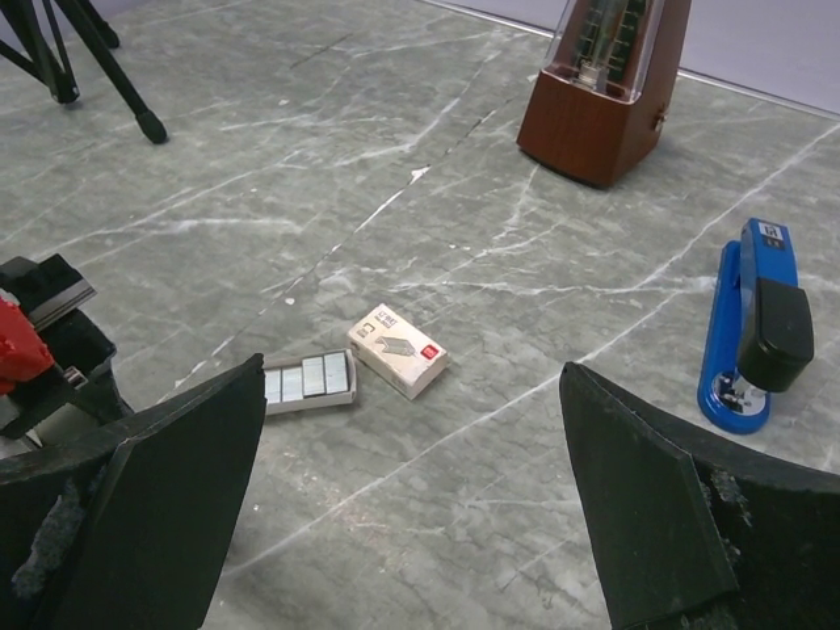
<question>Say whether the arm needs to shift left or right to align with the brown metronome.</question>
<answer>right</answer>
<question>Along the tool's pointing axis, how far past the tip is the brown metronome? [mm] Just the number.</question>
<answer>275</answer>
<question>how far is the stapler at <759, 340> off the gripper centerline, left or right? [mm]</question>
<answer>168 right</answer>
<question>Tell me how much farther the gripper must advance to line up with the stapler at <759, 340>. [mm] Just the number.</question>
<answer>72</answer>
